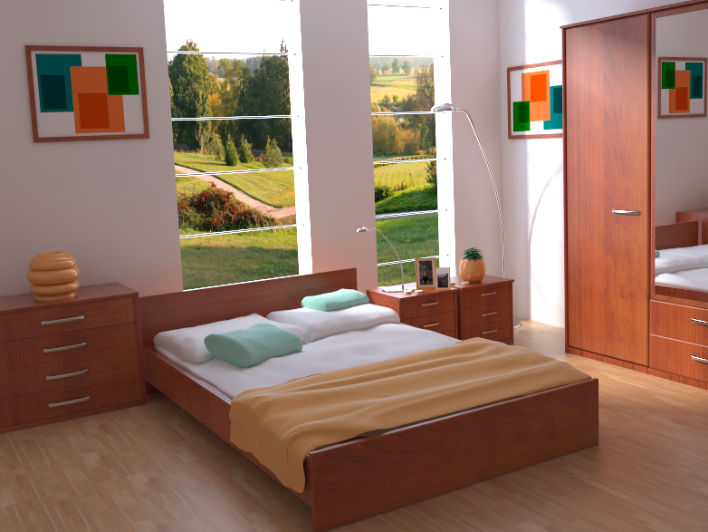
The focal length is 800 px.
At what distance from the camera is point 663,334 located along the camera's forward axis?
4462 millimetres

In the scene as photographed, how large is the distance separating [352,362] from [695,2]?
2.47m

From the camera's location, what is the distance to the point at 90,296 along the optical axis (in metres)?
4.19

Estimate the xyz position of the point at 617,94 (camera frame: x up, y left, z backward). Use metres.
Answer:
(0.96, -1.47, -4.51)

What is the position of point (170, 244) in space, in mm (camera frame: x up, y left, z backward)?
(130, 1094, -4753)

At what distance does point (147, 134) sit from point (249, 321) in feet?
4.05

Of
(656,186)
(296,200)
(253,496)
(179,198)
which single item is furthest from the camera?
(179,198)

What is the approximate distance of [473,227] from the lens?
19.6 ft

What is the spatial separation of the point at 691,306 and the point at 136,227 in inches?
122

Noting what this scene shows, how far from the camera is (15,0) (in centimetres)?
415

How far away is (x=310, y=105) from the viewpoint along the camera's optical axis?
5148 millimetres

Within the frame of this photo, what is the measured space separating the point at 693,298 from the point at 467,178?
2.05 metres

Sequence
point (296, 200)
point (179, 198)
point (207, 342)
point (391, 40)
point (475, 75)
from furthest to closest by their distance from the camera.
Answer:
point (391, 40), point (179, 198), point (475, 75), point (296, 200), point (207, 342)

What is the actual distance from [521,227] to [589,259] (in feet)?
3.79

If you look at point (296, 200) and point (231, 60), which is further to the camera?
point (231, 60)

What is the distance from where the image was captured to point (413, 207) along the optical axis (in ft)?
25.3

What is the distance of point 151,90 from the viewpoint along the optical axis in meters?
4.59

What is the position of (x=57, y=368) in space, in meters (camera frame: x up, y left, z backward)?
(-0.53, 1.52, -4.09)

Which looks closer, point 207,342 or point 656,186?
point 207,342

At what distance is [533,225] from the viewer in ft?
19.2

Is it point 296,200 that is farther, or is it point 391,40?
point 391,40

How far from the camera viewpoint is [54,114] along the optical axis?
432cm

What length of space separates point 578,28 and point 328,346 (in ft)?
7.73
